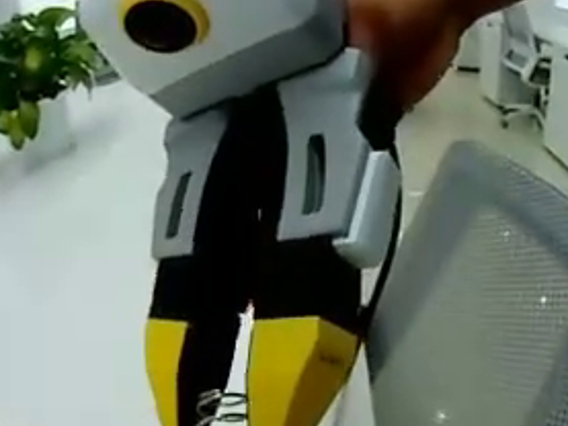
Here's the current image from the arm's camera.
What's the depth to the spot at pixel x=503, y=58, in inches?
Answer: about 110.5 in
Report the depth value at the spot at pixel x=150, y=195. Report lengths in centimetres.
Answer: about 57.4 cm
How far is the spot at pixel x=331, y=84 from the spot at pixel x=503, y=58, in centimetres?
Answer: about 333.7 cm
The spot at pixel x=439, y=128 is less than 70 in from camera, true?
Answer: nope
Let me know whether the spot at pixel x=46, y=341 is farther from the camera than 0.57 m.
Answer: nope
